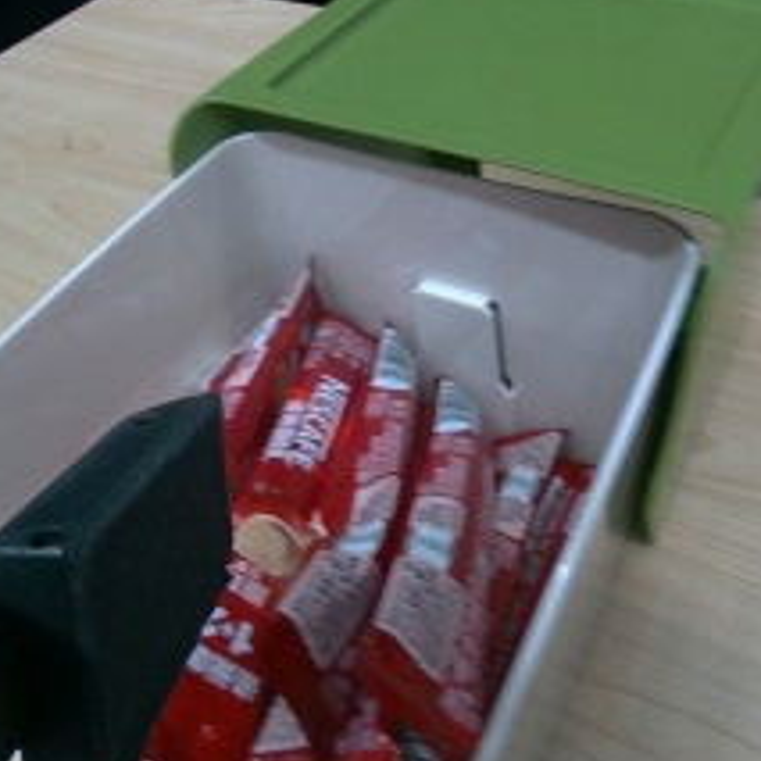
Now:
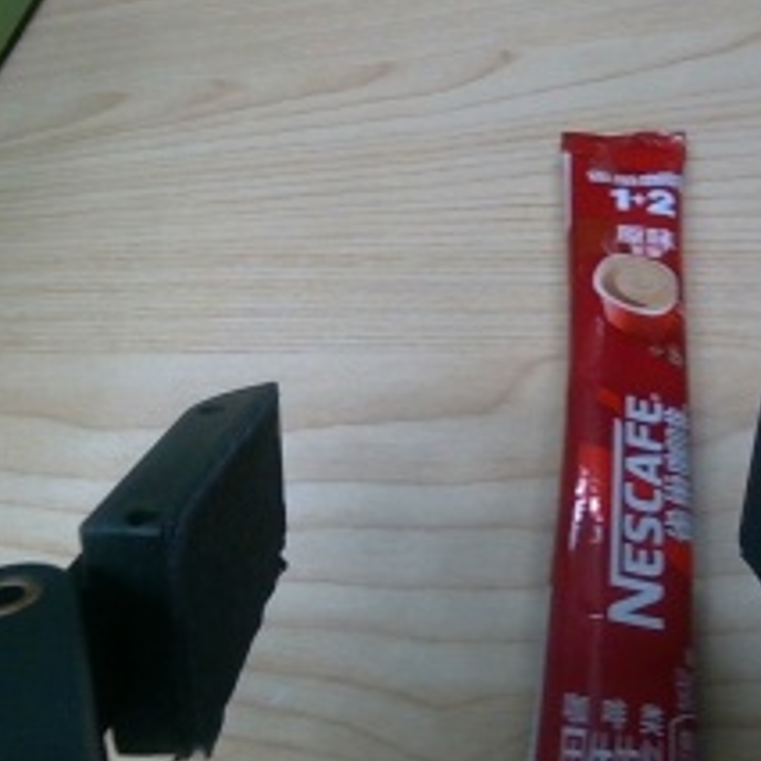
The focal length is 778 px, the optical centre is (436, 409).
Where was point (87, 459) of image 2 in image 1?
out of view
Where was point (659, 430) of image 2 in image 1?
out of view
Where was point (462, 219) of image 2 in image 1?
out of view
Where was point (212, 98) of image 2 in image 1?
out of view
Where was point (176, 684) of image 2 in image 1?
on the gripper
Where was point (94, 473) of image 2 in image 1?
out of view
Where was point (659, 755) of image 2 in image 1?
out of view
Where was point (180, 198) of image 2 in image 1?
out of view
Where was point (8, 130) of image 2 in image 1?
[738, 474]
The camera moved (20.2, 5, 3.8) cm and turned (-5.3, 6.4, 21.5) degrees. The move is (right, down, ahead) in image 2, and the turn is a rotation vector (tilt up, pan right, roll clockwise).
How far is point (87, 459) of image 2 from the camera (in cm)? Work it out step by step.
Same point in image 1: out of view, so can't triangulate
Estimated depth ≈ 16.3 cm
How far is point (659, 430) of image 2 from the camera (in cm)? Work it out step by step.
Same point in image 1: out of view, so can't triangulate
Estimated depth ≈ 12.6 cm
